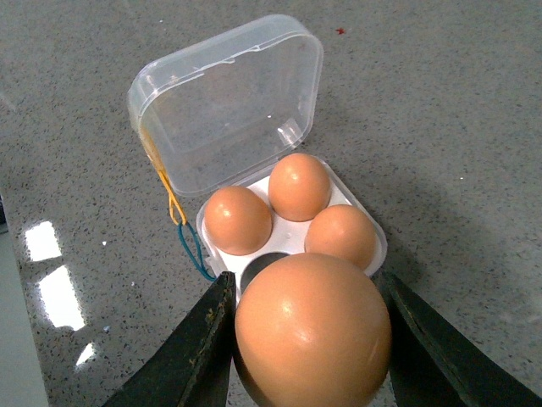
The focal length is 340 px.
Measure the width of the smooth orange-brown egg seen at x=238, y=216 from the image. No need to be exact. It measures about 4 centimeters.
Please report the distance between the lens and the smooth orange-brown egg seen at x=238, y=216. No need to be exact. I'd estimate 20 centimeters.
